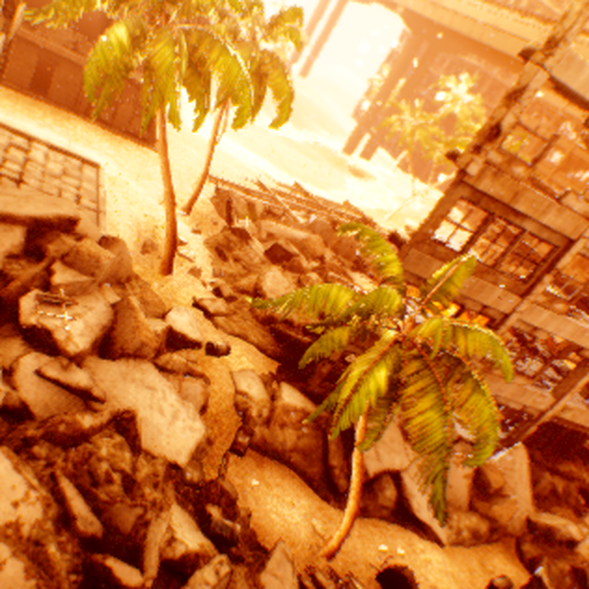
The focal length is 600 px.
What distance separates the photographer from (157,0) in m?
20.1

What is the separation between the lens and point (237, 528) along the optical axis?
14125 millimetres

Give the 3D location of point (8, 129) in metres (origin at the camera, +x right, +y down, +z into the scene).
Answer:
(-13.48, -7.71, 27.02)

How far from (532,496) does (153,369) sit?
16045 millimetres

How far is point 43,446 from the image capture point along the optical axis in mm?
12426

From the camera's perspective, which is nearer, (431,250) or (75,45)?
(431,250)

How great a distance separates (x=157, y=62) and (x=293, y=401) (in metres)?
12.5

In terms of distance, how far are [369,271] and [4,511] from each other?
26.2 meters

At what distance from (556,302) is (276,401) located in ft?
32.8

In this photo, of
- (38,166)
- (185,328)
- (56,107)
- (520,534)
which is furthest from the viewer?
(56,107)

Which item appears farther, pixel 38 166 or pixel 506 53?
pixel 506 53

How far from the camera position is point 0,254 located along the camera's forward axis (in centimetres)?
1648

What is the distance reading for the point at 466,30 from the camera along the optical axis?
61907 millimetres

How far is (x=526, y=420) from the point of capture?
2464cm

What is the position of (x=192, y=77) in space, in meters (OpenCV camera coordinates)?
(-3.72, -7.70, 21.43)

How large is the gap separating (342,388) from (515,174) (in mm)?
8801

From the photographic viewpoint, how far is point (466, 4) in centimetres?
6268

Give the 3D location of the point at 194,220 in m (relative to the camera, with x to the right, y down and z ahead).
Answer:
(-5.38, -3.83, 31.31)

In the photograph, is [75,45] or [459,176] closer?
[459,176]

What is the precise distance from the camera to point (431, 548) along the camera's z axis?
61.5 ft

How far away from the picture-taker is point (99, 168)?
2902 centimetres

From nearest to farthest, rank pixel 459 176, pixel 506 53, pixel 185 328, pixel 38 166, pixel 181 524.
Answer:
pixel 181 524
pixel 459 176
pixel 185 328
pixel 38 166
pixel 506 53

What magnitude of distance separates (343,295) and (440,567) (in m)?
10.2
